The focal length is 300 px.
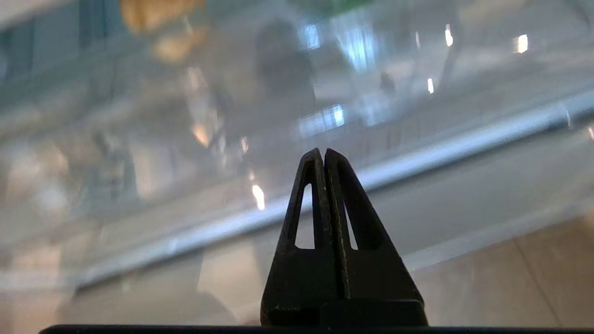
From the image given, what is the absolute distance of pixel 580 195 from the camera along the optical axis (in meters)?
0.21

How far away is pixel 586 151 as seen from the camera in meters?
0.21

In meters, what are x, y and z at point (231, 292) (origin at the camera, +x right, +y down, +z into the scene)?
(-0.051, 0.097, 0.233)

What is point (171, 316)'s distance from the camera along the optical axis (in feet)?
0.78

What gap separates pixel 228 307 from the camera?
230mm

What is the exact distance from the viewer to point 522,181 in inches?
8.44

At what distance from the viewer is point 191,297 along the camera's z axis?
0.24 m

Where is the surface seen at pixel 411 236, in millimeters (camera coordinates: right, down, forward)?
(85, 50, 218)

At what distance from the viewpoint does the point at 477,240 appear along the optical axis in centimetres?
21.2

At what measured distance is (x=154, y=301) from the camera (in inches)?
9.60

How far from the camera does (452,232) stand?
214 millimetres

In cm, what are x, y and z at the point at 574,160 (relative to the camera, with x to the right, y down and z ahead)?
(20.1, -0.6, 21.1)
